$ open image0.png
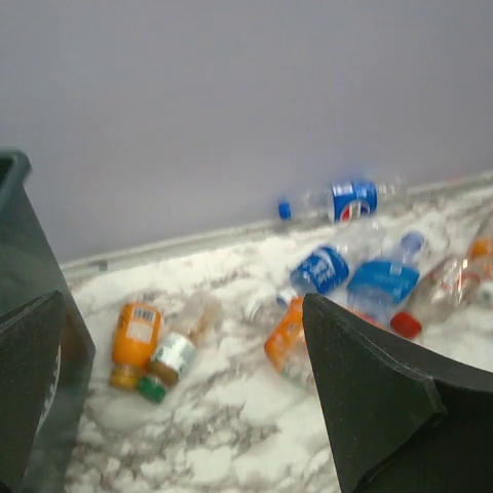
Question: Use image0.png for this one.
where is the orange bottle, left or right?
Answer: Left.

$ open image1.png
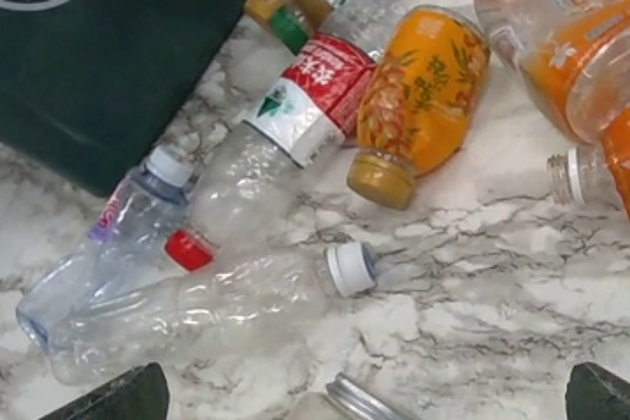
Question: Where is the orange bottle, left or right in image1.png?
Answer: Right.

